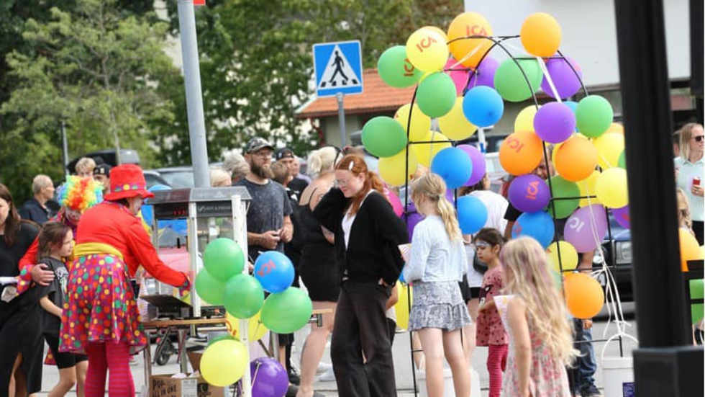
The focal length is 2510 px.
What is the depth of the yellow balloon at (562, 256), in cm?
1795.8
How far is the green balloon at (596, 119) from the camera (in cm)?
1756.3
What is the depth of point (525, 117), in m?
18.48
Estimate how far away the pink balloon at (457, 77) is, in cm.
1936.2
